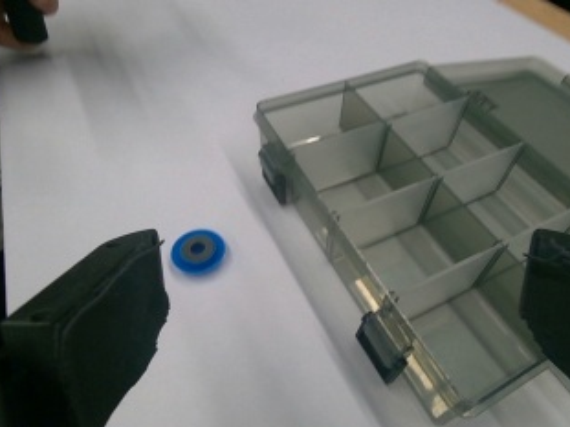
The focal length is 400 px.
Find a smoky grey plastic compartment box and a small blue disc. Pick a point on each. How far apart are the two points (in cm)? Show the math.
Smoky grey plastic compartment box: at (426, 211), depth: about 23.0 cm
Small blue disc: at (198, 246), depth: about 22.0 cm
Difference across the image: about 13.0 cm
Depth difference = 23.0 - 22.0 = 1.0 cm
Distance = sqrt(difference across the image^2 + depth difference^2) = sqrt(13.0^2 + 1.0^2) = 13.0 cm
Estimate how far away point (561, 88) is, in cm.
33.1
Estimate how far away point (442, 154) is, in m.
0.282
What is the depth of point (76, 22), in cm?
37.9
